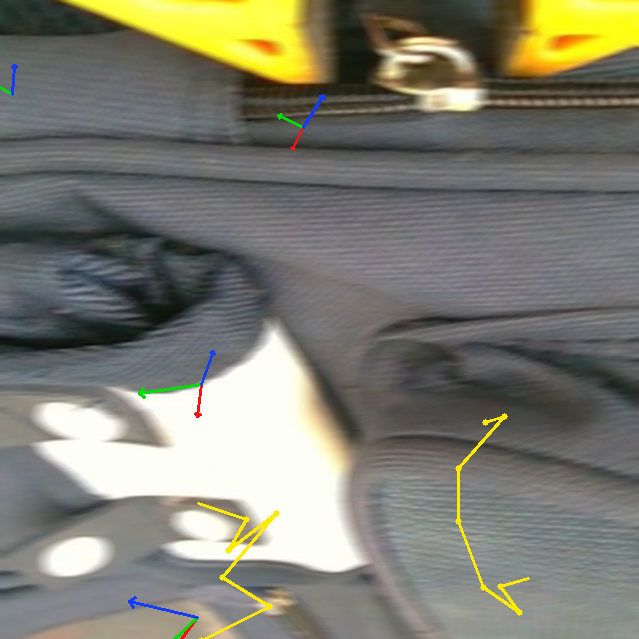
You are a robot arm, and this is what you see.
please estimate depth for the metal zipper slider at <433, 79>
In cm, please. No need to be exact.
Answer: Approximately 9 cm.
